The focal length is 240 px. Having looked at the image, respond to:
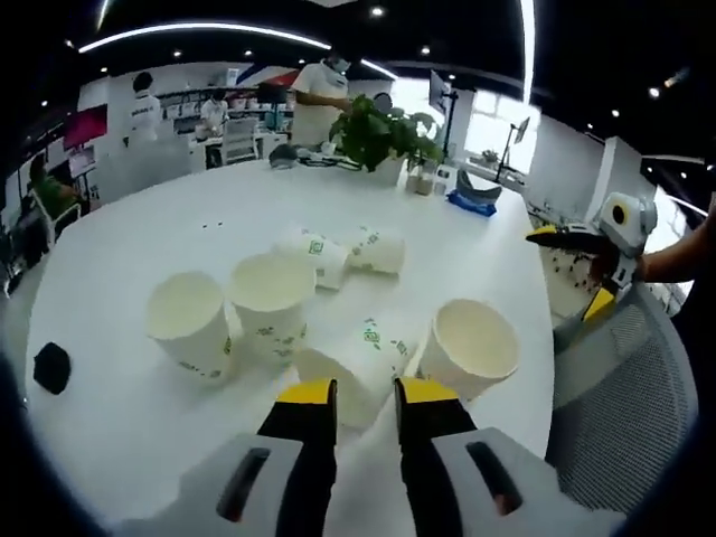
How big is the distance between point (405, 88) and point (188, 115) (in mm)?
4598

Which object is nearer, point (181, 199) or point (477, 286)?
point (477, 286)

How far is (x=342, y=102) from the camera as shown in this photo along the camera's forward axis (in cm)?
114.1

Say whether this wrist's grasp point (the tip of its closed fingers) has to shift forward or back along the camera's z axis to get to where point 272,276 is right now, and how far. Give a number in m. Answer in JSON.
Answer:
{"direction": "forward", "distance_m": 0.051}

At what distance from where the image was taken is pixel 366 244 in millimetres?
309

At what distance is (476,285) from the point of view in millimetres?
359

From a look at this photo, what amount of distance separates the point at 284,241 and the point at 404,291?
17.1 cm

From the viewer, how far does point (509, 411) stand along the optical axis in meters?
0.180

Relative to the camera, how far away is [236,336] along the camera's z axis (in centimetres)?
21.9

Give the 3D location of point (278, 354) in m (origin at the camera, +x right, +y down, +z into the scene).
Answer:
(-0.072, 0.071, 0.183)

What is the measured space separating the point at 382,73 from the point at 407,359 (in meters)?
6.339

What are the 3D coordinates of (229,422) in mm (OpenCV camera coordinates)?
(-111, 127, 144)

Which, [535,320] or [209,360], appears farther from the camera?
[535,320]

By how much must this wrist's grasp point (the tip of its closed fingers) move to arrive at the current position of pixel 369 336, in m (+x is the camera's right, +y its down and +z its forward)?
(0.007, -0.003, 0.041)

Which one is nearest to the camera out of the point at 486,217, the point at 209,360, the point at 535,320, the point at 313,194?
the point at 209,360

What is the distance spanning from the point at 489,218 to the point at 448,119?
1.813 meters

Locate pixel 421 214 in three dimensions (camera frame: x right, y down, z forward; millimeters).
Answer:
(152, -144, 603)

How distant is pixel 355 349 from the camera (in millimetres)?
148

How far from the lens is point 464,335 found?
170 millimetres

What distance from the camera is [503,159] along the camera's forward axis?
2.312 meters

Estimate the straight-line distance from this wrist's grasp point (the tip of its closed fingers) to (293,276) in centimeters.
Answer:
8.7

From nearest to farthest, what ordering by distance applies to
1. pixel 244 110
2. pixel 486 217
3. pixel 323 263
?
pixel 323 263 < pixel 486 217 < pixel 244 110

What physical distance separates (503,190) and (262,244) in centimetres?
158.0

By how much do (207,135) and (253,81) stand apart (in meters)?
2.192

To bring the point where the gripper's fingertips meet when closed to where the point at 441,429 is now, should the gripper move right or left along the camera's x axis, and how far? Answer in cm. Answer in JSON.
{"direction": "right", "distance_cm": 3.0}

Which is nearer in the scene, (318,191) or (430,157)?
(318,191)

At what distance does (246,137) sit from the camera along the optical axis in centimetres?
233.7
